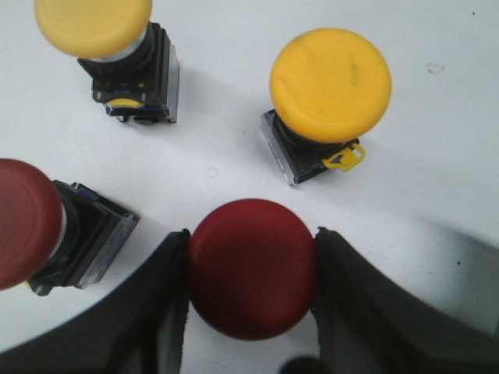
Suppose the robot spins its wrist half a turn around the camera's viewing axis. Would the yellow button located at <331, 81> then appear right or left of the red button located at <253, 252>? left
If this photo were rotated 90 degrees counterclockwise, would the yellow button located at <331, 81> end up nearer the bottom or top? top
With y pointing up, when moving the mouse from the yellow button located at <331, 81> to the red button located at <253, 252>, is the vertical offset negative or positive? negative
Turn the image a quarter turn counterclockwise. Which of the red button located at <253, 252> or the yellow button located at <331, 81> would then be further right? the red button
